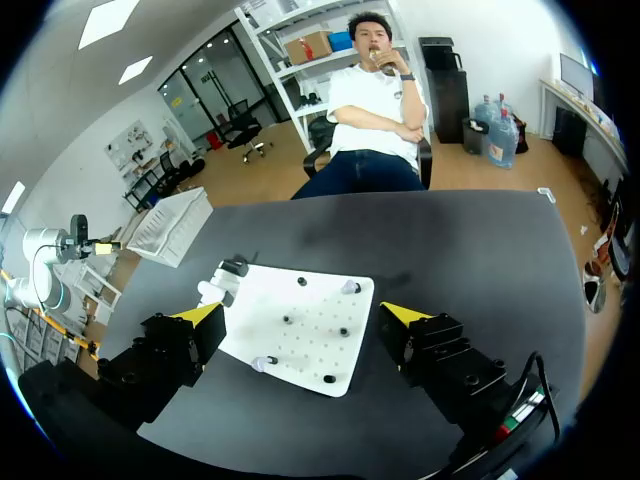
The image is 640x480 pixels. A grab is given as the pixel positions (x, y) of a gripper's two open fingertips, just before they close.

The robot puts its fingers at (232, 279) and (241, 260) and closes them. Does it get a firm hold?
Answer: Yes

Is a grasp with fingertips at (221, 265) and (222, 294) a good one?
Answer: No

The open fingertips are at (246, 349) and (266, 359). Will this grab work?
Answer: No

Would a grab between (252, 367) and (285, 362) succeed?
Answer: Yes

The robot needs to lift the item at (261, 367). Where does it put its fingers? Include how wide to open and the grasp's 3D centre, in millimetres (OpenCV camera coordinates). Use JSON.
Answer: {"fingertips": [[260, 375], [275, 353]], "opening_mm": 37, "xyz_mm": [-52, 168, 231]}

